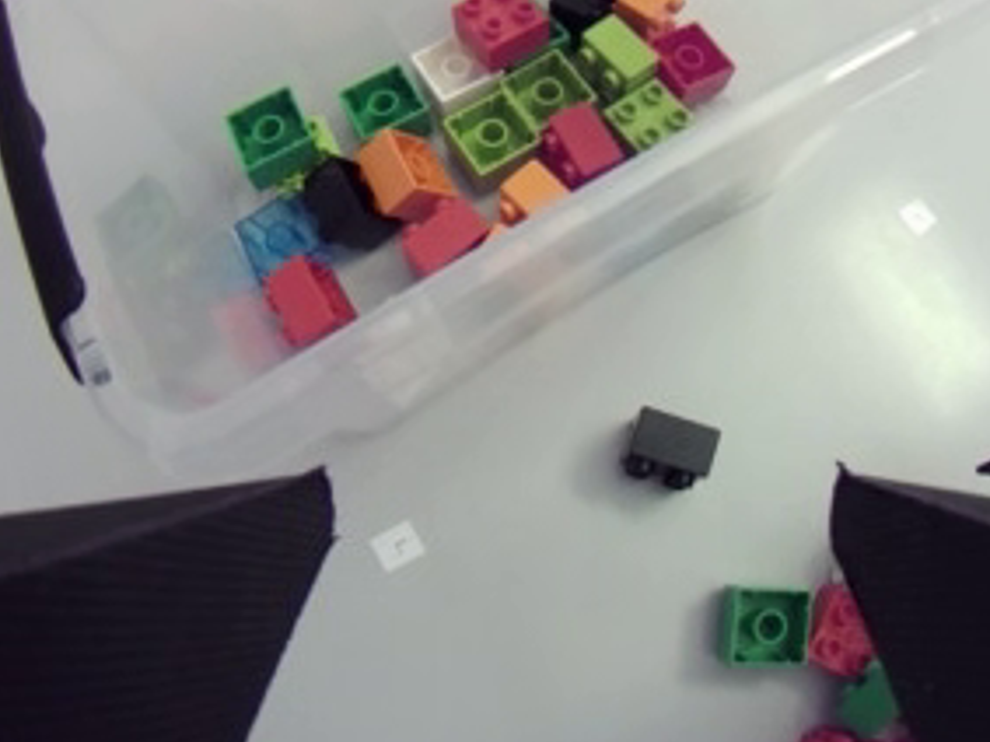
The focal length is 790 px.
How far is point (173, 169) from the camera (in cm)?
26.3
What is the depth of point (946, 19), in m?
0.18
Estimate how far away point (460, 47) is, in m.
0.35
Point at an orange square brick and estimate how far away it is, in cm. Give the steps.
Location: (407, 176)
Edge pixels: (378, 138), (428, 214)
Apparent span = √((428 − 378)² + (214 − 138)²) = 91 px
Actual span ≈ 3.8 cm
Depth = focal length × actual span ÷ apparent span = 790 × 3.8 ÷ 91 = 33.0 cm
